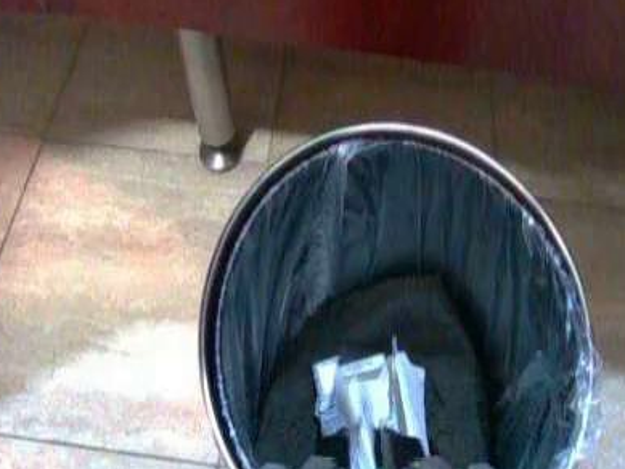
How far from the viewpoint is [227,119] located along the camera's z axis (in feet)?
2.267

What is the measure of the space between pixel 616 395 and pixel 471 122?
0.337 metres

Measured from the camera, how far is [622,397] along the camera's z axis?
0.574 m

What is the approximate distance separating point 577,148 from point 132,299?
61.9cm

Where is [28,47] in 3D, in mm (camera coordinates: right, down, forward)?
(-425, -209, 819)

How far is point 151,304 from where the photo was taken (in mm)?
638

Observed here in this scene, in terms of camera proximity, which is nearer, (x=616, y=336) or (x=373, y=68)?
(x=616, y=336)

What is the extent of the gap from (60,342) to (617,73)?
2.096 ft

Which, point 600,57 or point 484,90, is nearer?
point 600,57

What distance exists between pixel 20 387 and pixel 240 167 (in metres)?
0.329

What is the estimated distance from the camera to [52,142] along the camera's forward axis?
0.743 meters

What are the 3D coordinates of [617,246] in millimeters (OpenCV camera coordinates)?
(400, 12, 661)

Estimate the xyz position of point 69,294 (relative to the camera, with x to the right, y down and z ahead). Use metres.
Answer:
(-0.293, 0.056, 0.645)

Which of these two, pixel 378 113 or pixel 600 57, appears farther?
pixel 378 113

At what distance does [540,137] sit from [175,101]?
52.4 centimetres

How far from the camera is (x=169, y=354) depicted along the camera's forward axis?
0.611m

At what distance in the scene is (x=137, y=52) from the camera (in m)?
0.808

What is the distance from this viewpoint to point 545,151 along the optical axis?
728mm

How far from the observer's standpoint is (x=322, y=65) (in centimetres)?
79.9

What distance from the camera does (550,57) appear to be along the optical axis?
0.497m

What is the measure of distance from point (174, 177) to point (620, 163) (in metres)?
0.620
